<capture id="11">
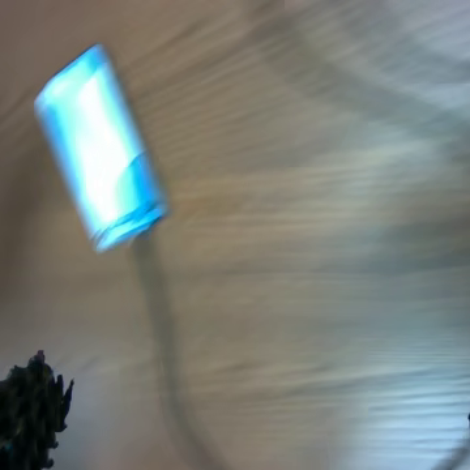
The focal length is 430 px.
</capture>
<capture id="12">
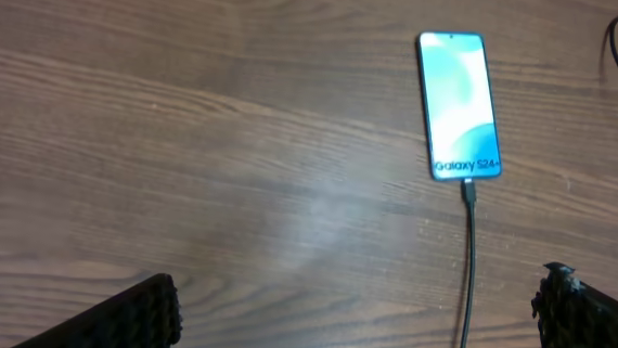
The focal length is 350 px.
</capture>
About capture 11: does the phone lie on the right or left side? Left
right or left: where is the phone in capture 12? Right
